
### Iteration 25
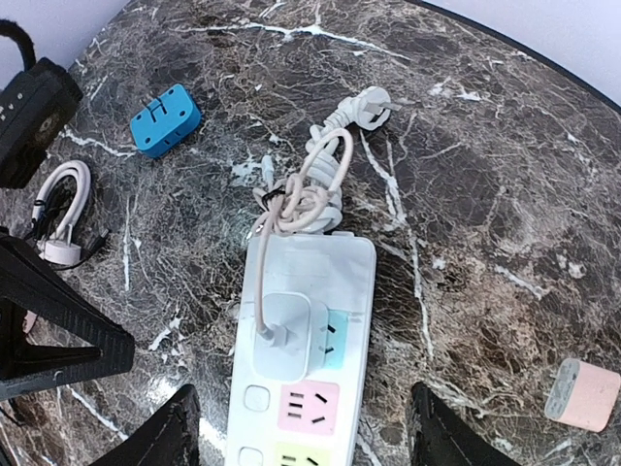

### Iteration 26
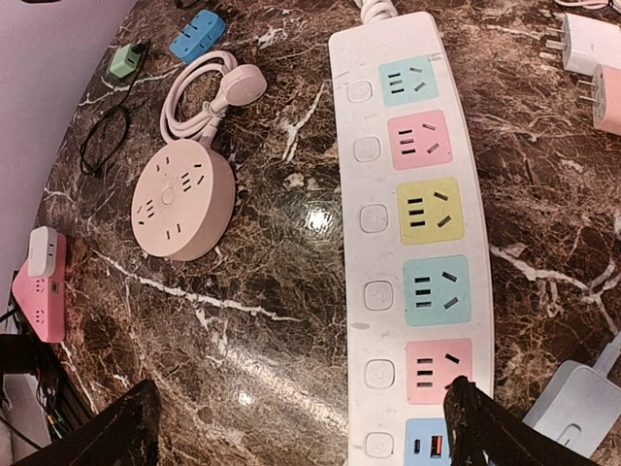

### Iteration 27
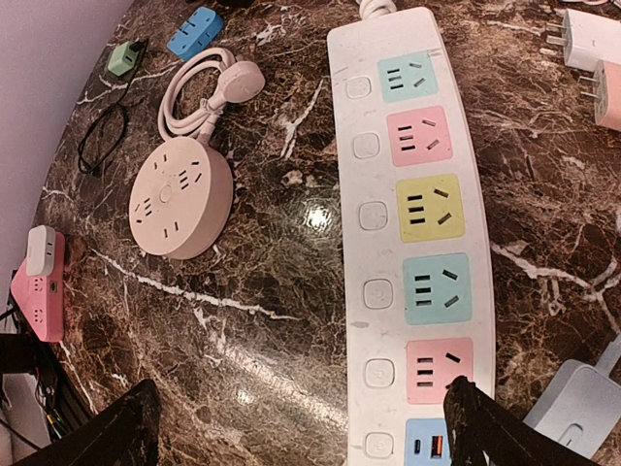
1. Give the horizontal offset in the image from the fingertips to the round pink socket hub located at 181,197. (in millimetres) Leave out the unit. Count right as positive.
-93
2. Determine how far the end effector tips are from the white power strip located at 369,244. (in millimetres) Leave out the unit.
99
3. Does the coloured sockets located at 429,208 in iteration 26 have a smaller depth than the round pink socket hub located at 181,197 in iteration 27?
yes
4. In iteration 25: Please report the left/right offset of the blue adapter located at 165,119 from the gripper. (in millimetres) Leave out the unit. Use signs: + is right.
-124
